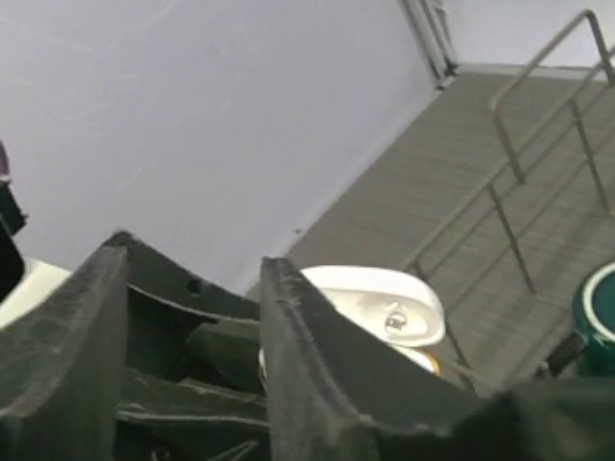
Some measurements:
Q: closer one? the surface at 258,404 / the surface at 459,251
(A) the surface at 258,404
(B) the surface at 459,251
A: (A) the surface at 258,404
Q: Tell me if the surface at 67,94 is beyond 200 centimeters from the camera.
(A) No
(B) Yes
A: (A) No
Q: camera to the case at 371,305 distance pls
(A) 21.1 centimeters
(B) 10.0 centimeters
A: (A) 21.1 centimeters
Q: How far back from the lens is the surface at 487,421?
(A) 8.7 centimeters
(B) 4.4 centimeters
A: (B) 4.4 centimeters
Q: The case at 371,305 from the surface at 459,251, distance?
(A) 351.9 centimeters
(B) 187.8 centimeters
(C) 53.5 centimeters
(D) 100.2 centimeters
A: (C) 53.5 centimeters
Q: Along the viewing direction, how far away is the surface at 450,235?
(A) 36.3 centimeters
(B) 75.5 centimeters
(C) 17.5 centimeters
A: (B) 75.5 centimeters
